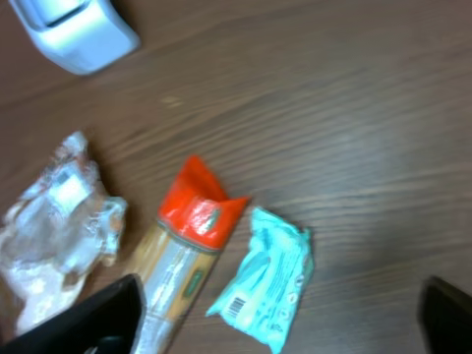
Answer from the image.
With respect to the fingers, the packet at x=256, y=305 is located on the left.
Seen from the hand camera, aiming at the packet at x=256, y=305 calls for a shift down.
